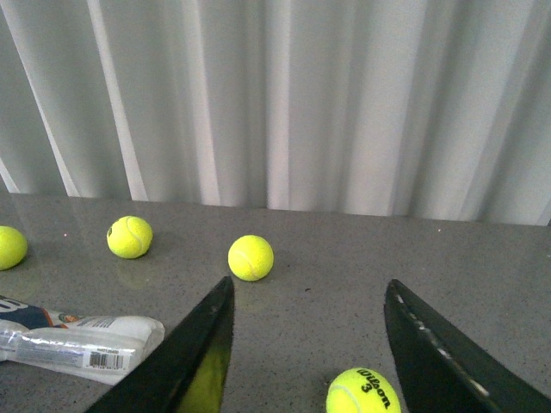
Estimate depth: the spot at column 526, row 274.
~55.0 cm
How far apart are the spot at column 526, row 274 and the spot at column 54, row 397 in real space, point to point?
~67.4 cm
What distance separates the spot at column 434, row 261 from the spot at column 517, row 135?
~28.7 cm
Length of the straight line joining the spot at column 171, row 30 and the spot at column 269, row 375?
~56.7 cm
